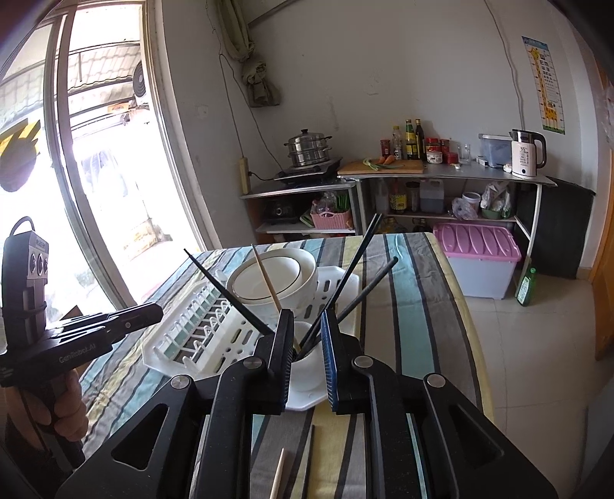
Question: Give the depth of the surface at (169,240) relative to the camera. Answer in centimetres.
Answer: About 314.0 centimetres

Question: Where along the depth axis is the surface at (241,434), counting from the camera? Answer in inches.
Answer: About 1.7 inches

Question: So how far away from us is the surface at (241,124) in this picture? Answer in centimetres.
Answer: About 134.8 centimetres

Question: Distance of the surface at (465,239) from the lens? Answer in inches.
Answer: About 43.7 inches

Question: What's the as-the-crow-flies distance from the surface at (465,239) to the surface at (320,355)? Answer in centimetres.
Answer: About 125.5 centimetres

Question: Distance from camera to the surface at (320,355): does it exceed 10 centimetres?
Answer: Yes

